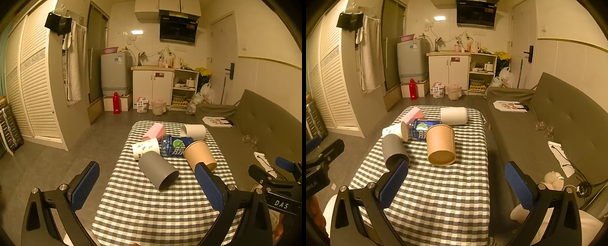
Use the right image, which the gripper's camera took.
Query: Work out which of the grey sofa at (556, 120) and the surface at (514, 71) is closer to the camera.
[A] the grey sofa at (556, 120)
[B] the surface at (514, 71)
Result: [A]
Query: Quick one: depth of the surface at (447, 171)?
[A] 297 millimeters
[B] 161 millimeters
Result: [A]
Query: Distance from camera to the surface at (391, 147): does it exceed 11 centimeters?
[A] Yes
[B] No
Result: [A]
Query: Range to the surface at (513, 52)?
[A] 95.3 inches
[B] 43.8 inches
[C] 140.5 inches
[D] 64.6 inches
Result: [D]
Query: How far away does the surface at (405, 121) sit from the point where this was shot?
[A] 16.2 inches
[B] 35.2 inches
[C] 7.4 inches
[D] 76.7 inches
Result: [A]
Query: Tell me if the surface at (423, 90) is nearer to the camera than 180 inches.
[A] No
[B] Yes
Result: [B]
